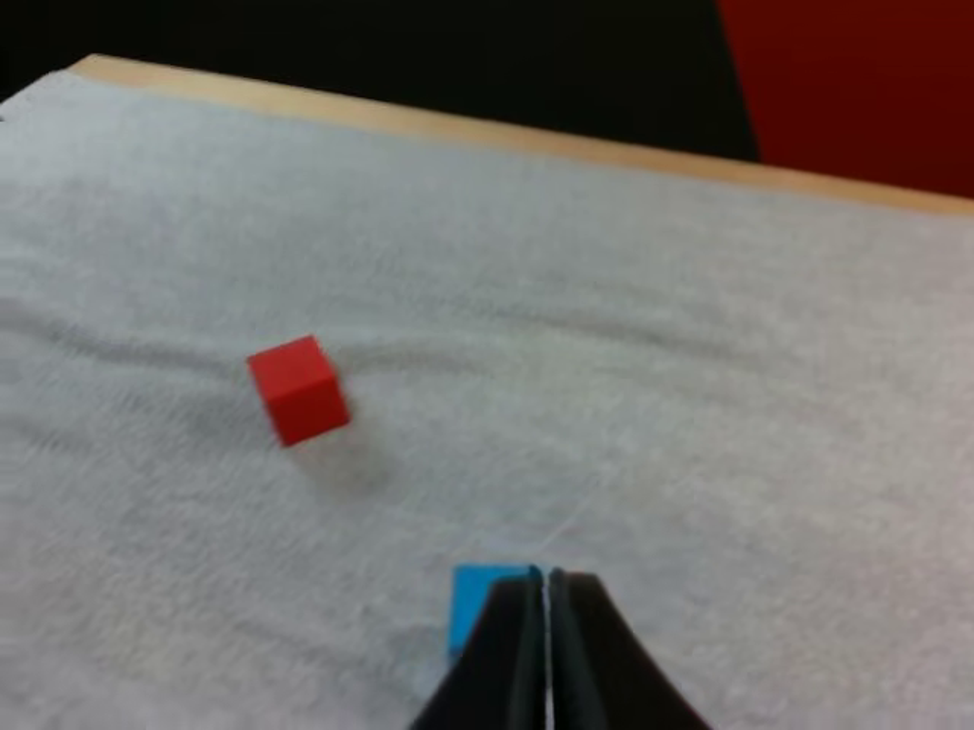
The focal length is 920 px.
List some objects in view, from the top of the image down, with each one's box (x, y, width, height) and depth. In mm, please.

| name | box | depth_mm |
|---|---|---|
| red cube | [248, 336, 102, 110] | 487 |
| blue cube | [447, 564, 83, 99] | 401 |

